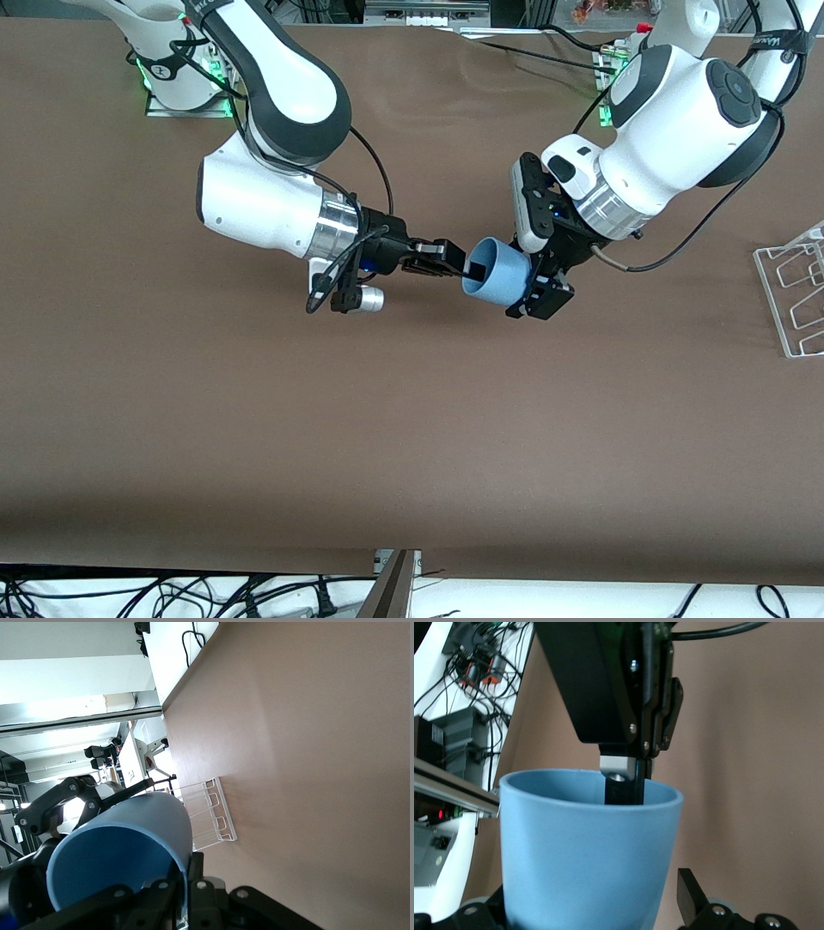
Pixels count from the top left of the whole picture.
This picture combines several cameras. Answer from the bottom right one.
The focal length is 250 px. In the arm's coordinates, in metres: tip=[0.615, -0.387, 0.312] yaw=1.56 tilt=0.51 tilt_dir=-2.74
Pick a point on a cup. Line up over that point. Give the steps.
Cup: at (588, 853)
Spot straight below the gripper: (605, 872)
Offset right in the picture ≈ 0.015 m (measured in the arm's xy plane; from this camera angle, the point appears left of the landing spot)
Offset up in the picture ≈ 0.005 m
Picture right, in the arm's axes = (cos(yaw), sin(yaw)) = (cos(1.56), sin(1.56)) = (0.011, 1.000)
Picture up, in the arm's axes = (-sin(yaw), cos(yaw)) = (-1.000, 0.011)
Move = offset right × picture right + offset up × picture up = 0.015 × (0.011, 1.000) + 0.005 × (-1.000, 0.011) = (-0.005, 0.015) m
Goal = tip + move = (0.615, -0.387) + (-0.005, 0.015) = (0.610, -0.372) m
Distance to move = √((-0.005)² + 0.015²) = 0.016 m
Lined up before the move (within 0.02 m)? 0.016 < 0.02, so yes
